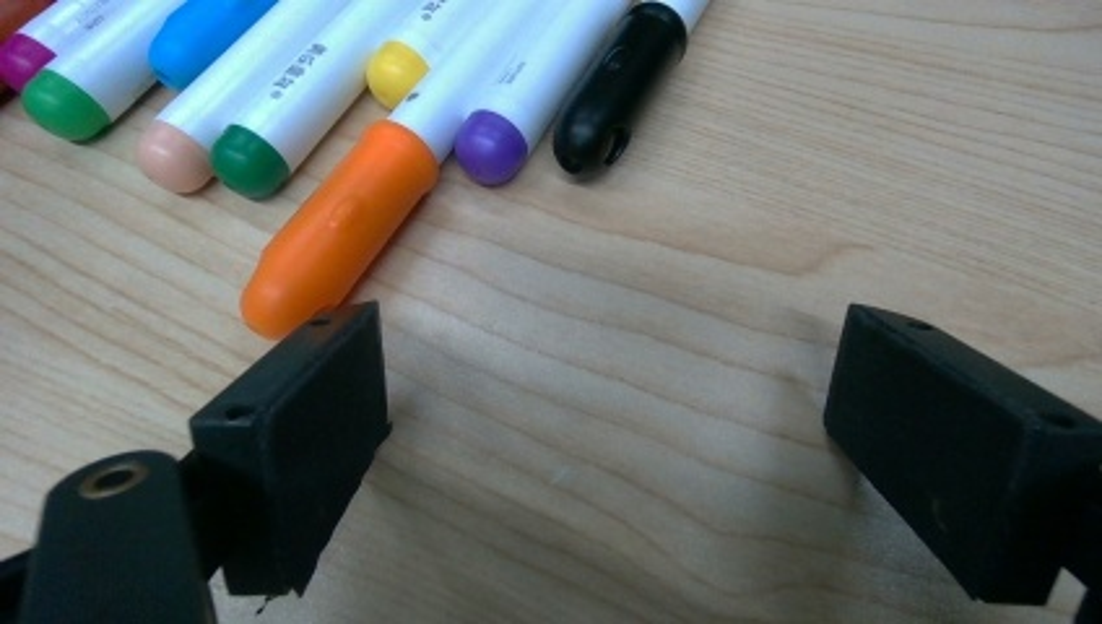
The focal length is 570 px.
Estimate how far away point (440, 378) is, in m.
0.107
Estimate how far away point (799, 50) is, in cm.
14.7
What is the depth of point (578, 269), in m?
0.117
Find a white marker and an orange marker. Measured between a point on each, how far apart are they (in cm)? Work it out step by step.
White marker: pixel (515, 107), depth ≈ 12.0 cm
Orange marker: pixel (318, 253), depth ≈ 10.3 cm
Offset across the image ≈ 4.8 cm
Depth offset = 12.0 - 10.3 = 1.7 cm
Distance = sqrt(offset across the image^2 + depth offset^2) = sqrt(4.8^2 + 1.7^2) = 5.1 cm
